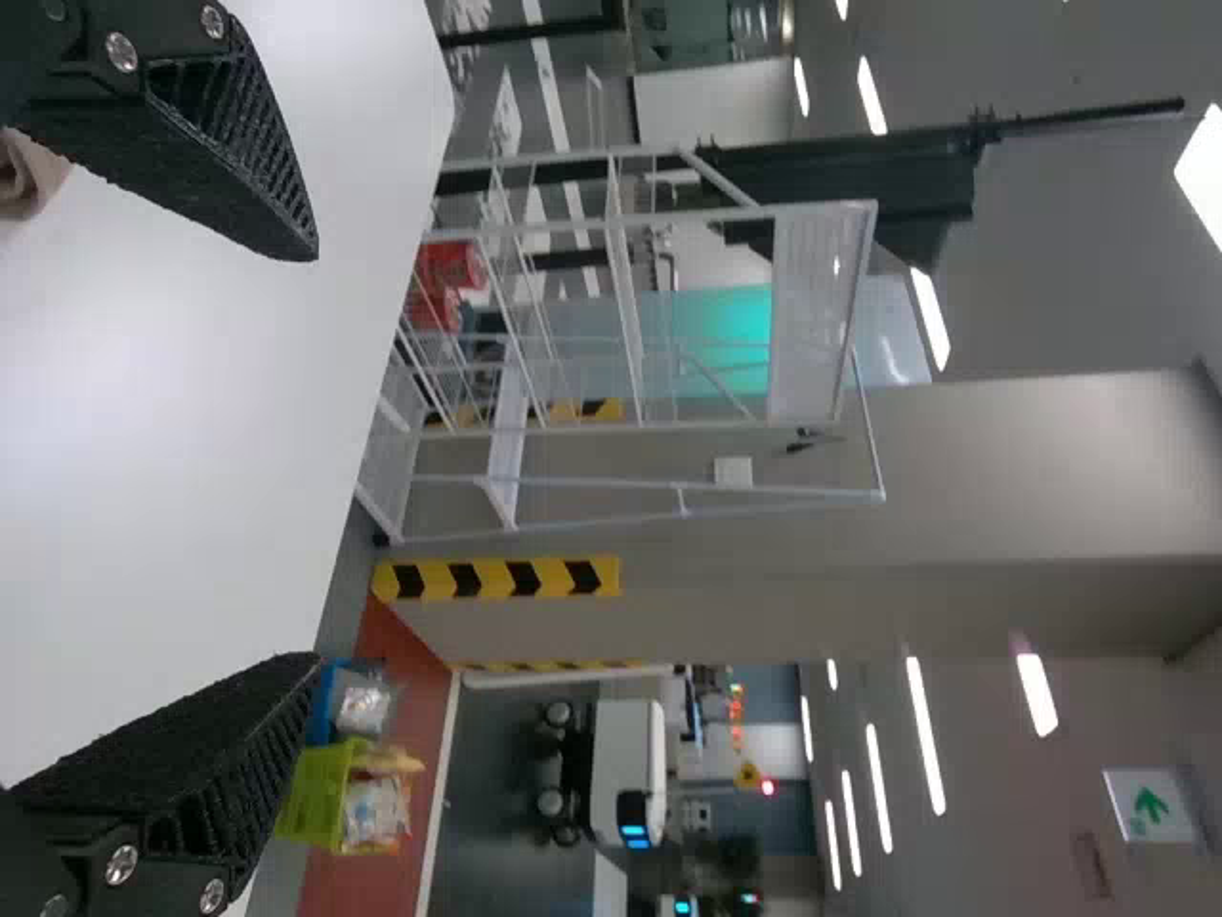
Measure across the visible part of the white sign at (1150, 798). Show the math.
Physical size ≈ 23.4 cm
Edge pixels: (1150, 770), (1150, 843)
Size in pixels = 843 - 770 = 73 px
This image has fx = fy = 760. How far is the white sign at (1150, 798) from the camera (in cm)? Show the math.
Depth = focal length * physical size / size in pixels = 760 * 23.4 / 73 = 243.6 cm
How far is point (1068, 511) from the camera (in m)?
2.199
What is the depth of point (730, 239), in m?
2.219
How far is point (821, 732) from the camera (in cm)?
928.6
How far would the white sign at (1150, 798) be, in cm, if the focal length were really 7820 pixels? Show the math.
Depth = focal length * physical size / size in pixels = 7820 * 23.4 / 73 = 2506.7 cm
